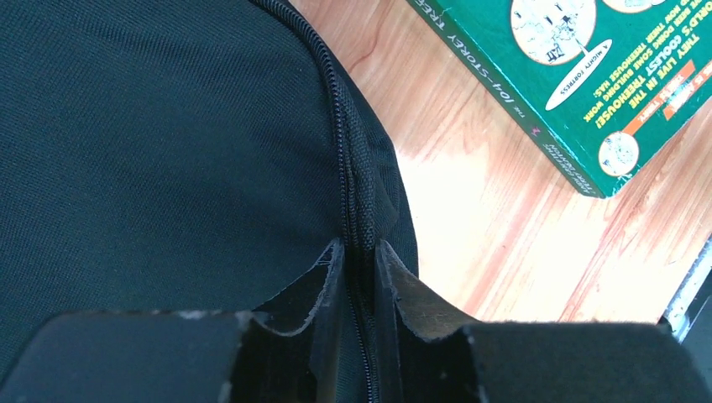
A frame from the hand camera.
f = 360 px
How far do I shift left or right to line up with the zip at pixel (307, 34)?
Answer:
Left 23 millimetres
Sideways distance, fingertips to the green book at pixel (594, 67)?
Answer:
Right 118 millimetres
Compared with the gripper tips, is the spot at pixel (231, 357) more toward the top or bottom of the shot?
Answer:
Bottom
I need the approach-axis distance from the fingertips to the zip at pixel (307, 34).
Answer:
75 millimetres
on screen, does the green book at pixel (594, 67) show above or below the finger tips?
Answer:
Above
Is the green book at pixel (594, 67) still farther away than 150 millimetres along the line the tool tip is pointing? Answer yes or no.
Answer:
No
